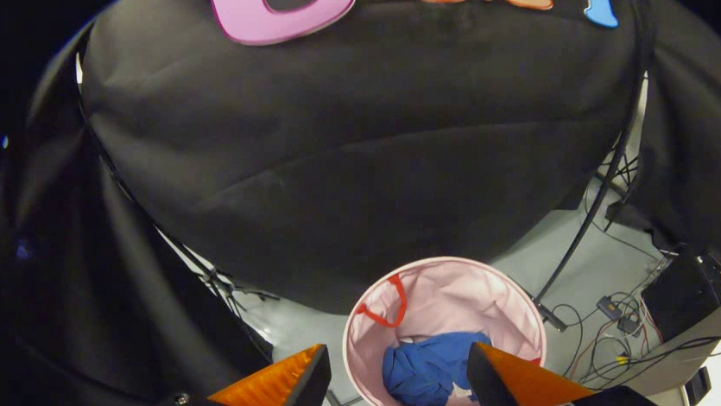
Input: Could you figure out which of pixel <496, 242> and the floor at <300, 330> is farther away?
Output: The floor at <300, 330>
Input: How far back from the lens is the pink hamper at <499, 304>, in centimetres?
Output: Approximately 44.6cm
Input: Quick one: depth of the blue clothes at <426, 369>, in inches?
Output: Approximately 21.6in
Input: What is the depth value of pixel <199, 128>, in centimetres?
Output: Approximately 47.3cm
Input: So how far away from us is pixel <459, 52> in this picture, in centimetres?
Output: Approximately 43.7cm
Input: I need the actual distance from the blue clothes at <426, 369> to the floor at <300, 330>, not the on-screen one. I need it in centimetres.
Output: Approximately 51.6cm
